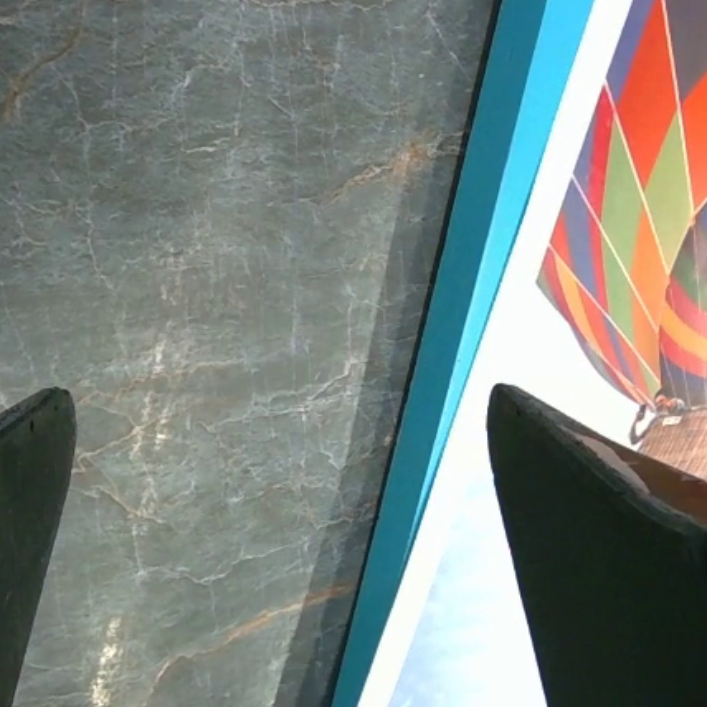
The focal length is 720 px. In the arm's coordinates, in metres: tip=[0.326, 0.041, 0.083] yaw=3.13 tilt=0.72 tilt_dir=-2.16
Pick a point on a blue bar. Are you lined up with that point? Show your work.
Blue bar: pixel (516, 124)
Spot straight below the gripper: (171, 309)
Gap right in the image ≈ 0.106 m
Gap up in the image ≈ 0.052 m
Image right, in the arm's axes = (cos(yaw), sin(yaw)) = (cos(3.13), sin(3.13)) = (-1.000, 0.012)
Image up, in the arm's axes = (-sin(yaw), cos(yaw)) = (-0.012, -1.000)
Move = gap right × image right + gap up × image up = 0.106 × (-1.000, 0.012) + 0.052 × (-0.012, -1.000) = (-0.107, -0.051) m
Goal = tip + move = (0.326, 0.041) + (-0.107, -0.051) = (0.219, -0.010) m
Distance to move = √((-0.107)² + (-0.051)²) = 0.119 m
Lined up (within 0.02 m)? 0.119 ≥ 0.02, so no
